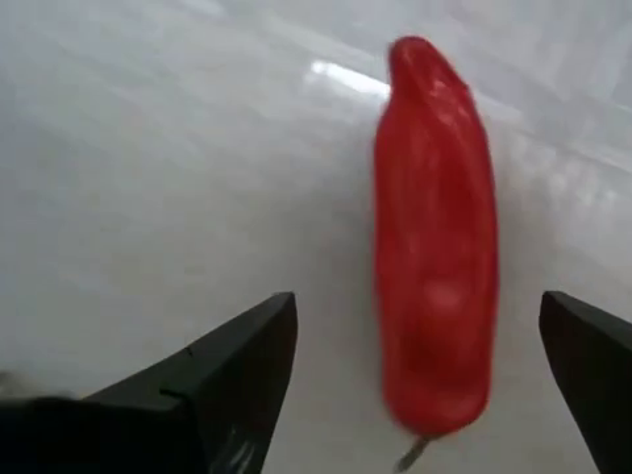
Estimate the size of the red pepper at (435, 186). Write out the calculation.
True size ≈ 11.8 cm
Edges: (434, 46), (438, 434)
Size in the image = √((438 - 434)² + (434 - 46)²) = 388 px
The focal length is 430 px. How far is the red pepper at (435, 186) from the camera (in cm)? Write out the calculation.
Distance = focal length · true size / size in the image = 430 · 11.8 / 388 = 13.1 cm
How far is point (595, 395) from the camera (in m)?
0.083
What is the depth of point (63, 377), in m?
0.179
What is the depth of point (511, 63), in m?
0.148
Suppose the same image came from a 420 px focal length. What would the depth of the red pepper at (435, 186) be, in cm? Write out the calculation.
Distance = focal length · true size / size in the image = 420 · 11.8 / 388 = 12.8 cm
